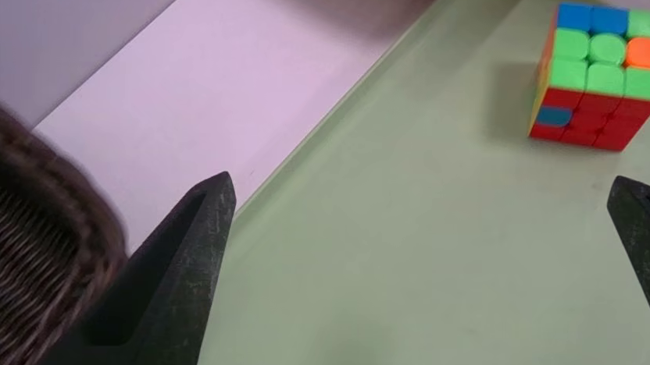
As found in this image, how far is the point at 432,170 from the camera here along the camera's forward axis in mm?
300

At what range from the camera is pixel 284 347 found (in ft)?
0.90

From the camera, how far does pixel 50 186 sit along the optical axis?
0.22 m

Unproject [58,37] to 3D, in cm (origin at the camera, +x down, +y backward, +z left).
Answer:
(-9.3, -34.7, 16.9)

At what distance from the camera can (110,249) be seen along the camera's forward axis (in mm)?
207

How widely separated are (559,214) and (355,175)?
122 mm

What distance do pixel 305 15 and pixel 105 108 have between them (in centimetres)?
15.4

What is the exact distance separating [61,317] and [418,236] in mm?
177

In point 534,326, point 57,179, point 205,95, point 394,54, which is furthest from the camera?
point 205,95

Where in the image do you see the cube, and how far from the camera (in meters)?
[597, 76], 0.241 meters

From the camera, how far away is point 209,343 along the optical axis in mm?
285

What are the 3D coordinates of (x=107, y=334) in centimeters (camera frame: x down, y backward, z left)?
(2.4, -8.0, 3.3)

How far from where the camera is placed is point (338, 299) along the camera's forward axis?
11.03 inches

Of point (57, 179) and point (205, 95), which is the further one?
point (205, 95)

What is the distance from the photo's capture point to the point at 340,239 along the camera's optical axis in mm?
295

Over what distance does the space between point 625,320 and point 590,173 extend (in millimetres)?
85

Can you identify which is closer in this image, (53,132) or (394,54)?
(394,54)

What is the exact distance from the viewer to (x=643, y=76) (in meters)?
0.24
